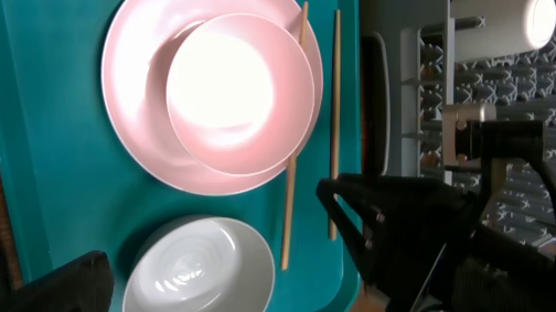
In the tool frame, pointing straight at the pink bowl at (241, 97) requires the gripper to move down.
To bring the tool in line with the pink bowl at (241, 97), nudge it left.
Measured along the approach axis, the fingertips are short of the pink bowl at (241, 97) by 226 mm.
